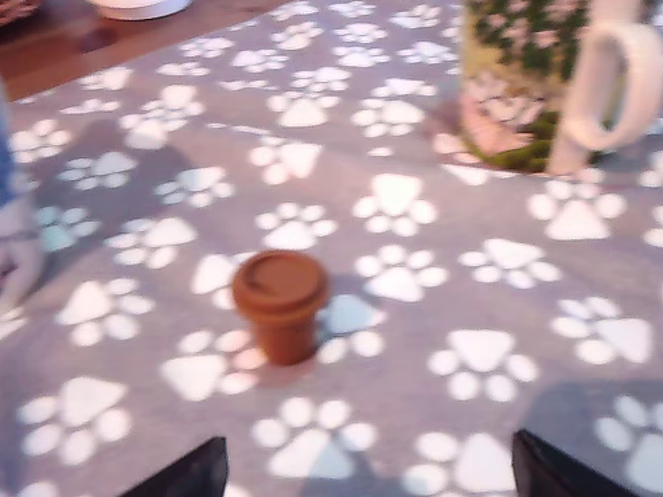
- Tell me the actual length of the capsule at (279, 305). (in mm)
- 36 millimeters.
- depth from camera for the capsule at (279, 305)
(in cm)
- 17.2 centimeters.
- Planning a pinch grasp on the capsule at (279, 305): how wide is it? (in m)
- 0.025 meters.
